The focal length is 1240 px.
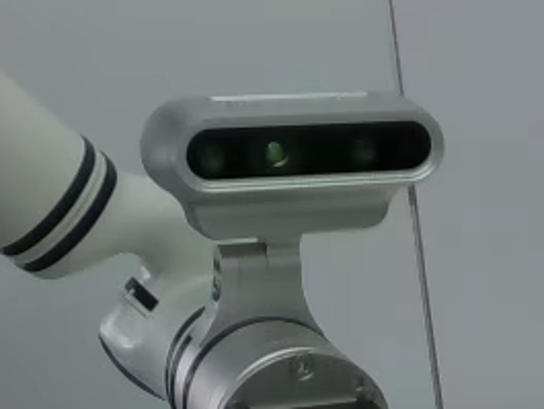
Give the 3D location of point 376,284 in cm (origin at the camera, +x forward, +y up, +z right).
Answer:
(81.8, -5.3, 6.9)

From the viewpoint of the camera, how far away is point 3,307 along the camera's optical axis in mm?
827

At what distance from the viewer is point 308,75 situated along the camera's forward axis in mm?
807

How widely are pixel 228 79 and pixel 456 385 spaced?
0.828 feet

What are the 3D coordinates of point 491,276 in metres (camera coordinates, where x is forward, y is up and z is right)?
(0.816, -0.047, 0.145)

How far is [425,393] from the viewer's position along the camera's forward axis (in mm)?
824

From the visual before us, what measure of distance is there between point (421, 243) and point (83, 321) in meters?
0.231

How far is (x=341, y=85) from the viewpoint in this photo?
0.807 m

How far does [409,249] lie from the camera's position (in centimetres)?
81.6

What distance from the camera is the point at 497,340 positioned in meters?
0.820

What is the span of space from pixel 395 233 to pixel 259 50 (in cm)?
14.8

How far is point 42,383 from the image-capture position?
0.830m

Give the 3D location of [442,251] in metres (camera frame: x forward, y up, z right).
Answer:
(0.816, -0.031, 0.112)

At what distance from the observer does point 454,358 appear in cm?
82.2

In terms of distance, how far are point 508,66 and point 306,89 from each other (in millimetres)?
130

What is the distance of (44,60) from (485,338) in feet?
1.118

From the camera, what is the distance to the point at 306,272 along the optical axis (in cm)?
81.8

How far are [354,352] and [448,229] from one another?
103 mm
